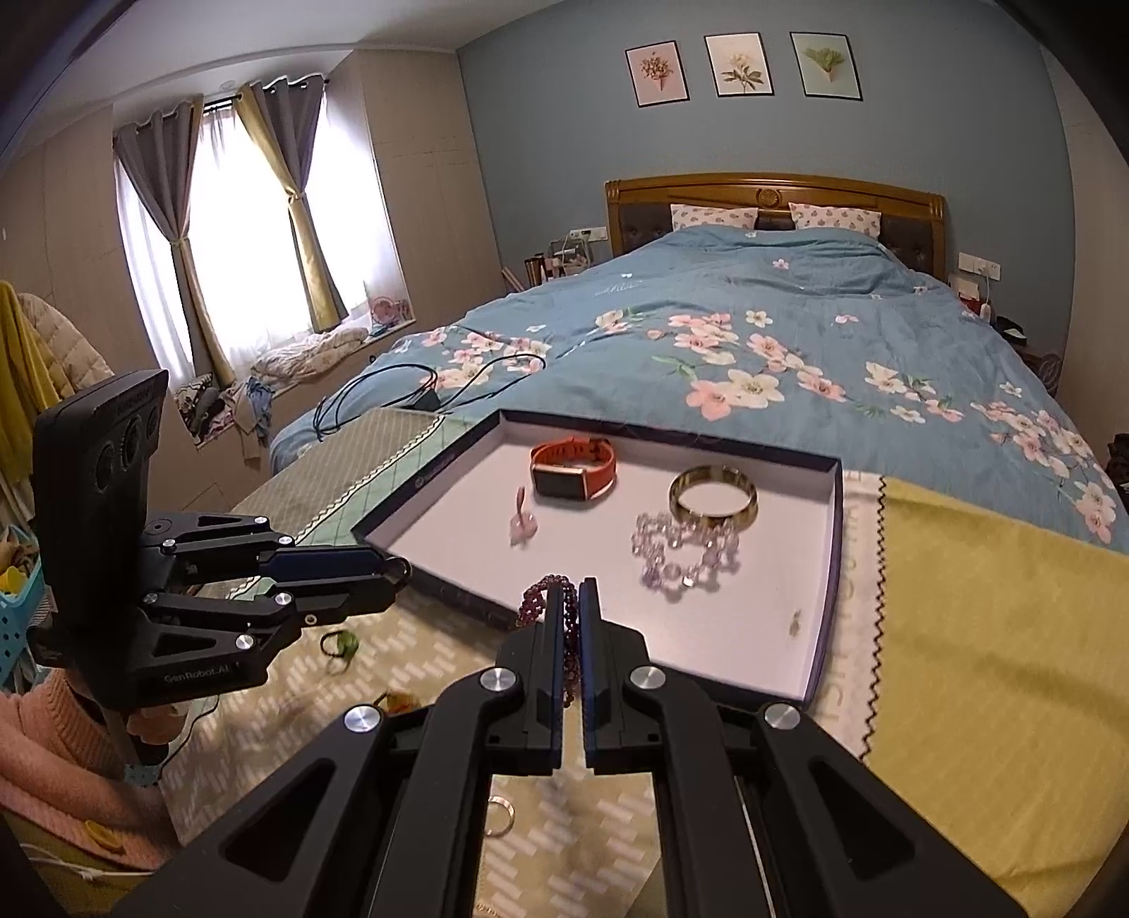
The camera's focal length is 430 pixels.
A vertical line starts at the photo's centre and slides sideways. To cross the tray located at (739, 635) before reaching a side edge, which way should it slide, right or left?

Right.

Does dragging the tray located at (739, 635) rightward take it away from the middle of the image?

Yes.

